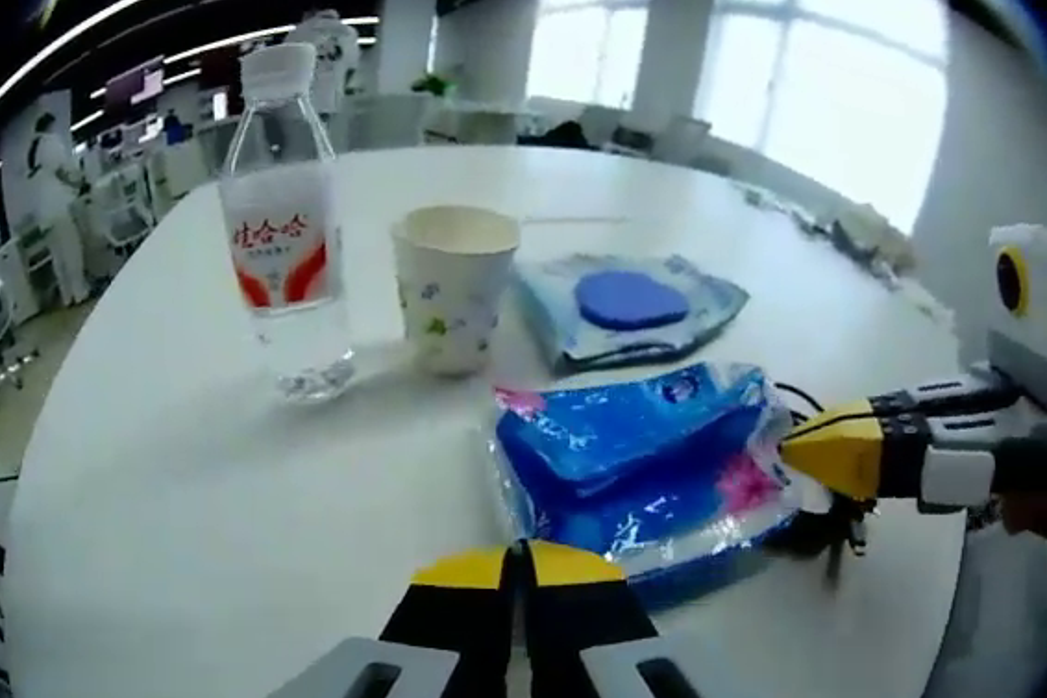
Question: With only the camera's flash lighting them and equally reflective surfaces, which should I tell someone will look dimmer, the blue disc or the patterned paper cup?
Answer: the blue disc

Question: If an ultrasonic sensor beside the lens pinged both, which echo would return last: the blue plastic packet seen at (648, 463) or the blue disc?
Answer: the blue disc

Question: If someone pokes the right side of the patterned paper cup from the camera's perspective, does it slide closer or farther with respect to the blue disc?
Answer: farther

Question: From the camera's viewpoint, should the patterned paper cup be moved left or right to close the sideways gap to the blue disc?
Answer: right

